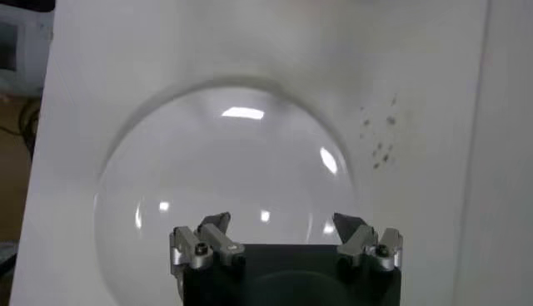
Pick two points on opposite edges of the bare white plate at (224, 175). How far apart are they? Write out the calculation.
Actual size: about 30.6 cm
Edges: (96, 231), (334, 139)
Apparent size = sqrt((334 - 96)^2 + (231 - 139)^2) = 255 px
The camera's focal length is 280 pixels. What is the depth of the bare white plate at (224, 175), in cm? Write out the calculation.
Depth = focal length * actual size / apparent size = 280 * 30.6 / 255 = 33.6 cm
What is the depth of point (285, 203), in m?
0.37
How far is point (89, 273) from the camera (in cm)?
31.5
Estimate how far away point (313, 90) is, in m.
0.38
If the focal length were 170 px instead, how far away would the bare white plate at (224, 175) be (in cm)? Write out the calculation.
Depth = focal length * actual size / apparent size = 170 * 30.6 / 255 = 20.4 cm
